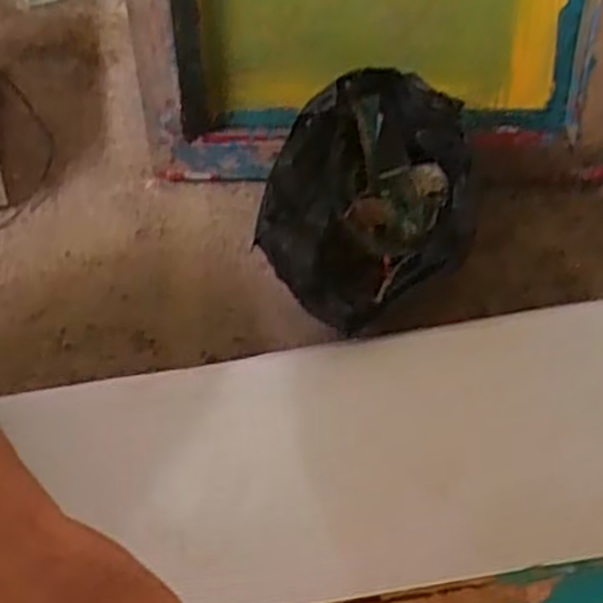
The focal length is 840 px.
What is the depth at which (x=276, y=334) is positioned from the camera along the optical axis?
590 millimetres

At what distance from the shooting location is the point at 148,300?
0.619 metres

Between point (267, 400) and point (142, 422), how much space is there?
0.078m

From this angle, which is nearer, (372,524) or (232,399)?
(372,524)

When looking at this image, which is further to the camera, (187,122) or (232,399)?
(187,122)

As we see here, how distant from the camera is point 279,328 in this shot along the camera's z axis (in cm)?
59.1

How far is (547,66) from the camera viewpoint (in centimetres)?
62.5

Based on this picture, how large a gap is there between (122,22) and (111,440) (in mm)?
451

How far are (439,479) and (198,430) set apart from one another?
0.148 meters

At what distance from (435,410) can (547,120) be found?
0.886 feet

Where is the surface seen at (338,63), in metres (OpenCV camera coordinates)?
(0.027, -0.172, 0.604)

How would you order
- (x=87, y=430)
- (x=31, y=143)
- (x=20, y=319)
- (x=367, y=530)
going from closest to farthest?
1. (x=367, y=530)
2. (x=87, y=430)
3. (x=20, y=319)
4. (x=31, y=143)

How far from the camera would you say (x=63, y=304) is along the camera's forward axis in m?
0.618

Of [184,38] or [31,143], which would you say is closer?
[184,38]

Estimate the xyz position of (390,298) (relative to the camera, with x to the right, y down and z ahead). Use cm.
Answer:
(5.8, -0.2, 54.5)

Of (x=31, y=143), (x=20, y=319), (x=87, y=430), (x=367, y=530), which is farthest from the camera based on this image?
(x=31, y=143)

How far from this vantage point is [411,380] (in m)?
0.523

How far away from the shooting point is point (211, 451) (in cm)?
50.3

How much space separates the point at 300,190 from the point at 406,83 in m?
0.105

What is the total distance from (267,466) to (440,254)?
0.564 ft

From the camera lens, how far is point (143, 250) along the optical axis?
65.1cm

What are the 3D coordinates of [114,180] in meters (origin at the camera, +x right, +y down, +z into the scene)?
(-0.152, -0.098, 0.687)

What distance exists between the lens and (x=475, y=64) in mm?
641
